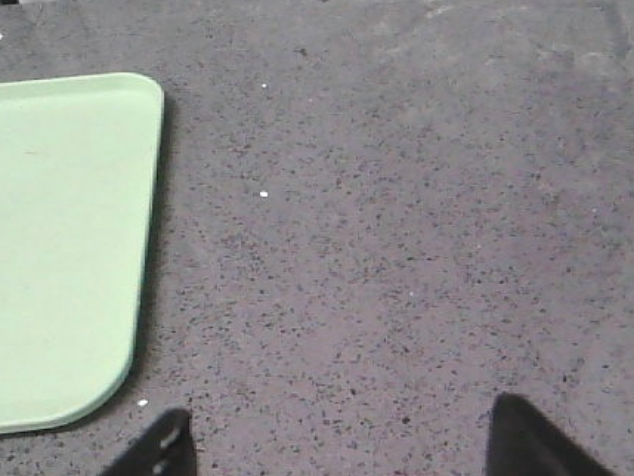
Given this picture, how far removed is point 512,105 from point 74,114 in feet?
0.926

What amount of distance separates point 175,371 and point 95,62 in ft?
0.930

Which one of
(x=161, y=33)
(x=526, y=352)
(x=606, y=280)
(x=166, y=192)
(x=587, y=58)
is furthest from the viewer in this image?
(x=161, y=33)

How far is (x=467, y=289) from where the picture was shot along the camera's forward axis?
1.179 feet

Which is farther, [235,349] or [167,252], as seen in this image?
[167,252]

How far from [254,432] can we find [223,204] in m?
0.148

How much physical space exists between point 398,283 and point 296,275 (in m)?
0.053

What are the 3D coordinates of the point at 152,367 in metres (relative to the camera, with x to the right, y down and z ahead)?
(-0.076, 0.060, 0.340)

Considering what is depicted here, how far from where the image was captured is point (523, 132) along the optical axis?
44.3cm

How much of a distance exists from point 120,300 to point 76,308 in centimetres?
2.2

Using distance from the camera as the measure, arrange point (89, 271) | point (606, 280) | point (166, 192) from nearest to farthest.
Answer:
point (606, 280), point (89, 271), point (166, 192)

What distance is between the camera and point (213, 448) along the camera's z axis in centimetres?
30.9

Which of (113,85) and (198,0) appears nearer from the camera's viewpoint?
(113,85)

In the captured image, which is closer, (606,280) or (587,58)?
(606,280)

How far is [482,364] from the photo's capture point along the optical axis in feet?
1.075

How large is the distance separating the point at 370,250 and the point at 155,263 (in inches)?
4.47

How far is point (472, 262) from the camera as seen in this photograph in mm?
372

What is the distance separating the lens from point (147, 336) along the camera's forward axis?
353mm

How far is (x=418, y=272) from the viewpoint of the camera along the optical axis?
370mm

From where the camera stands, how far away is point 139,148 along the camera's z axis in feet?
1.487

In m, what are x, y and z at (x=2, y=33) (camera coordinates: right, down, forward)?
(-0.238, -0.155, 0.567)

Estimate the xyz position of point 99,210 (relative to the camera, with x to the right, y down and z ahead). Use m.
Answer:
(-0.123, -0.015, 0.416)

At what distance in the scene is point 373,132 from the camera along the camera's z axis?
0.453 m
